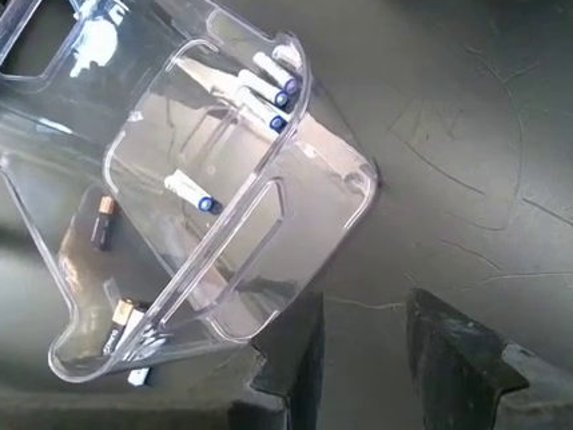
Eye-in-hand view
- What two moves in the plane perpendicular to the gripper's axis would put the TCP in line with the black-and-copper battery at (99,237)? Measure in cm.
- 18.7 cm left, 6.5 cm down
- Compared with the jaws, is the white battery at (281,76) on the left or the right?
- left
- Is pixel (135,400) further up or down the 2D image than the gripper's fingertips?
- down
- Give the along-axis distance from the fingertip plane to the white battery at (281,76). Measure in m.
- 0.216 m
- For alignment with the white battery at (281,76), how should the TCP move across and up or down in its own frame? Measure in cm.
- 3.8 cm left, 5.5 cm up
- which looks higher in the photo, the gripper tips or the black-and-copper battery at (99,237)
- the black-and-copper battery at (99,237)
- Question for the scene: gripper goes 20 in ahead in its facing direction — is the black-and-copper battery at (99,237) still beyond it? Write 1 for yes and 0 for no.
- 0
